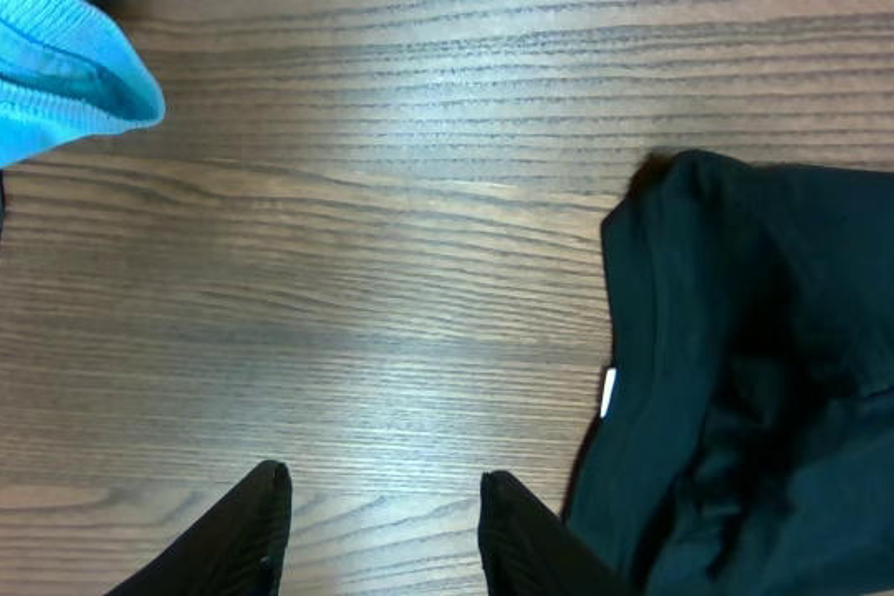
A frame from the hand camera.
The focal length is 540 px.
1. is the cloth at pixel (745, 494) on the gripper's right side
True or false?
true
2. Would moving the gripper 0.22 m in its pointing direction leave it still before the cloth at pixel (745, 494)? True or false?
false
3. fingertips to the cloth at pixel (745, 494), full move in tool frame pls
0.193 m right, 0.150 m down, 0.142 m forward
